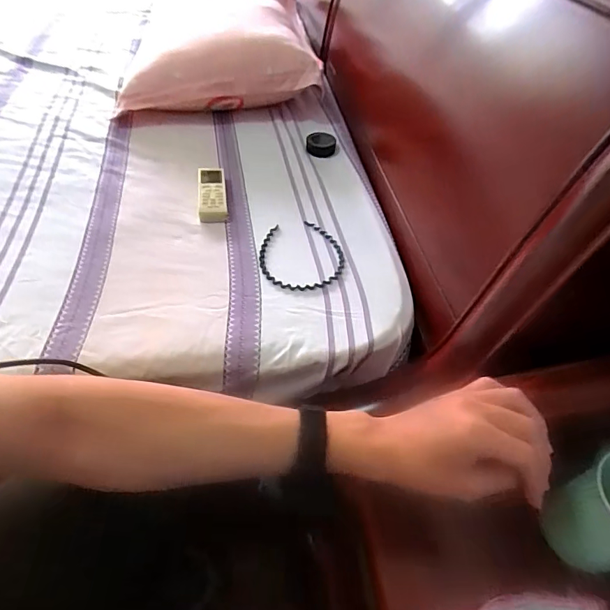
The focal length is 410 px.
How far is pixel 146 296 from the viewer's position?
528 mm

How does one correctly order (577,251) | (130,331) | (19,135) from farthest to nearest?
(19,135) > (130,331) > (577,251)

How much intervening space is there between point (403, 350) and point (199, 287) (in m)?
0.281

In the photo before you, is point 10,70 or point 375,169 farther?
point 10,70

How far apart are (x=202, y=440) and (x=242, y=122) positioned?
0.787 meters

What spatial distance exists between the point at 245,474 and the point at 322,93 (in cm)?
83.2

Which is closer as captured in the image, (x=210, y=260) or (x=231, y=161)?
(x=210, y=260)

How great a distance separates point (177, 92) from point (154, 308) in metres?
0.539

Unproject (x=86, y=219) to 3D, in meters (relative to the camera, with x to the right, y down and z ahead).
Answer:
(-0.335, -0.131, 0.634)

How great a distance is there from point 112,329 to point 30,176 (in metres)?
0.397

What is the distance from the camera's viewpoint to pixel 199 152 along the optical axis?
860 mm

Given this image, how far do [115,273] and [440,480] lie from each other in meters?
0.470

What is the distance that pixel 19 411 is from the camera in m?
0.271

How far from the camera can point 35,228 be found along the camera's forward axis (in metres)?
0.617

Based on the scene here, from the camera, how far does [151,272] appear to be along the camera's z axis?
56.3 cm

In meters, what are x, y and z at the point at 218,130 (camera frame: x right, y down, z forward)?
(-0.171, -0.345, 0.816)

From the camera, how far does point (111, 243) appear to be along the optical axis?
60.4 centimetres

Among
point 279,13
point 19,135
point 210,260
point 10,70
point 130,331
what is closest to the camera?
point 130,331

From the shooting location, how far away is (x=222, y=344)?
492 mm

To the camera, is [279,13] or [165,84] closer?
[165,84]

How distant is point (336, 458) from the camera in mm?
335

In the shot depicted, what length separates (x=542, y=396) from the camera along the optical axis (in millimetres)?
385

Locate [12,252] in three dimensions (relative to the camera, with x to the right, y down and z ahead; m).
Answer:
(-0.411, -0.074, 0.581)
